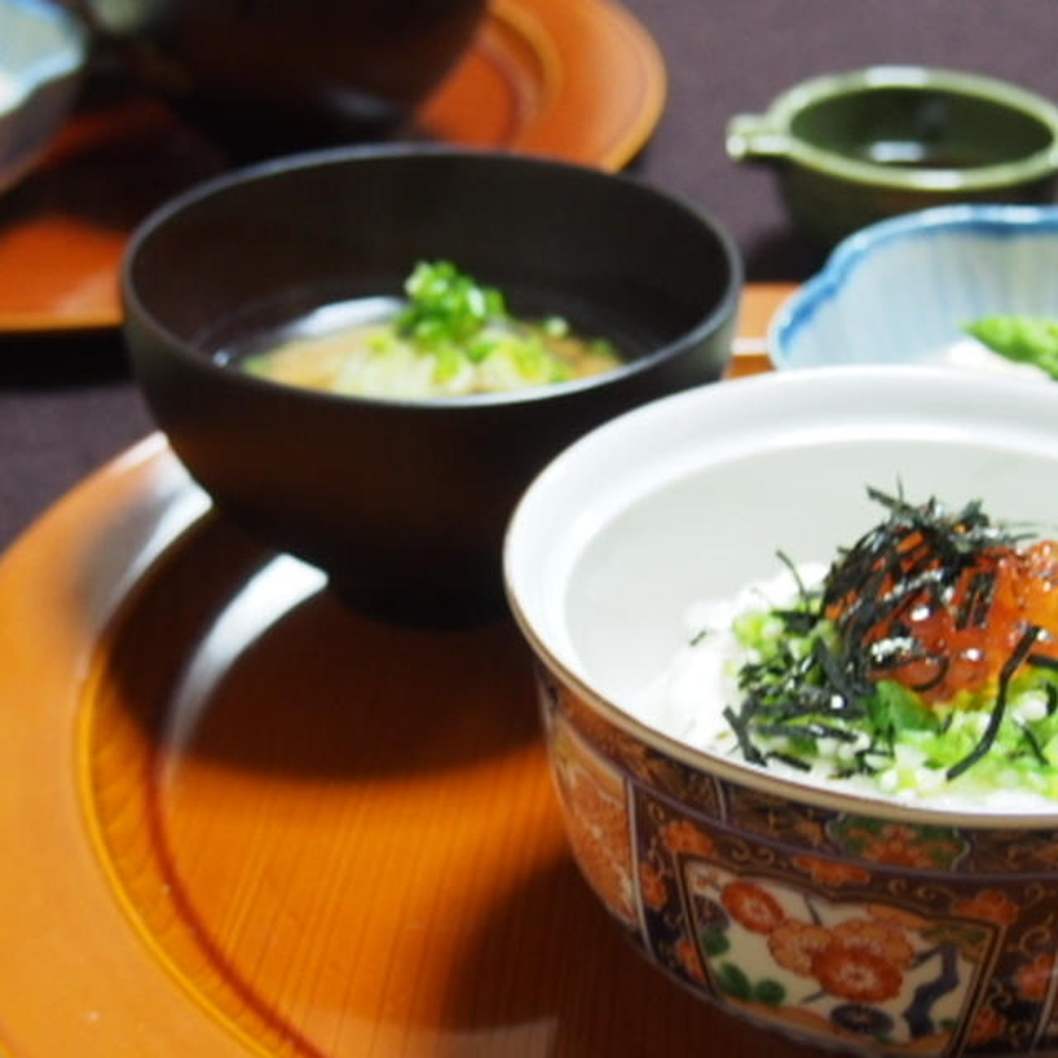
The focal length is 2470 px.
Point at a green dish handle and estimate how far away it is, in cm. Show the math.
Location: (756, 139)
Opposite edges: (728, 131), (789, 147)
Span in pixels = √((789 - 728)² + (147 - 131)²) = 63 px
Real span ≈ 1.6 cm
Depth = focal length · real span / span in pixels = 2470 · 1.6 / 63 = 62.7 cm
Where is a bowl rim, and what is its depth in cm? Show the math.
Location: (471, 157)
Opposite edges: (124, 257), (739, 286)
Span in pixels = √((739 - 124)² + (286 - 257)²) = 616 px
Real span ≈ 11.8 cm
Depth = focal length · real span / span in pixels = 2470 · 11.8 / 616 = 47.3 cm
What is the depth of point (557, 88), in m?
0.672
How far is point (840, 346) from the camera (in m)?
0.510
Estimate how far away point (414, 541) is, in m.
0.433
